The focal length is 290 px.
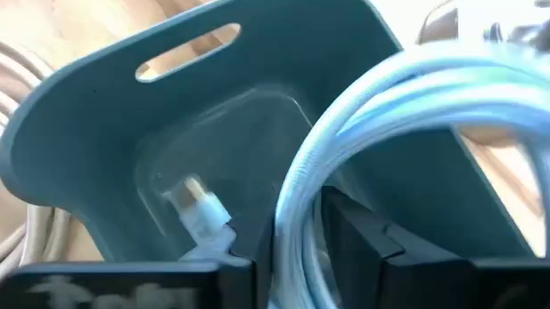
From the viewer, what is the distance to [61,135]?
10.2 cm

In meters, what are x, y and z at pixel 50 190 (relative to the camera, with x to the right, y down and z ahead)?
(-0.075, 0.012, 0.097)

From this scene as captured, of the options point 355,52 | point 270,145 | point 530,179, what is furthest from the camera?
point 530,179

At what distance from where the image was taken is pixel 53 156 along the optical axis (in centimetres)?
10.0

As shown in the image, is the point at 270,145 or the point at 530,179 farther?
the point at 530,179

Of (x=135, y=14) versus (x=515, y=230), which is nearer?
(x=515, y=230)

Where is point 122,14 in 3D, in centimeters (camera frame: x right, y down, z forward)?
(-9.5, -8.7, 18.0)

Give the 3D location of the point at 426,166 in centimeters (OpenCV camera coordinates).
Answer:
(7.3, 0.6, 14.0)

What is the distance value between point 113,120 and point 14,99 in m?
0.085

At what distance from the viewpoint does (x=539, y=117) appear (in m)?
0.093

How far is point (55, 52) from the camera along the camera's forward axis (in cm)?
16.9

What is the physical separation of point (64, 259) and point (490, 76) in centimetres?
20.9

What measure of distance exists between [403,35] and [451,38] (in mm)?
36

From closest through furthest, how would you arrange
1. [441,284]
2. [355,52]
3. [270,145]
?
1. [441,284]
2. [355,52]
3. [270,145]

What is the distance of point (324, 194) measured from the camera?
4.08 inches

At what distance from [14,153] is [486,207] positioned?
0.173 meters

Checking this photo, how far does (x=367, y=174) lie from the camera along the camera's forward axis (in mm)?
179

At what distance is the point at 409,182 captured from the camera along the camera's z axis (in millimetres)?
154

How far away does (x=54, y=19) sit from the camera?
17.2 cm

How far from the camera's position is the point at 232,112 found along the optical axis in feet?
0.575

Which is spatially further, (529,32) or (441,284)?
(529,32)

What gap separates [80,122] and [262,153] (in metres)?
0.095

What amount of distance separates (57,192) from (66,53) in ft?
0.365
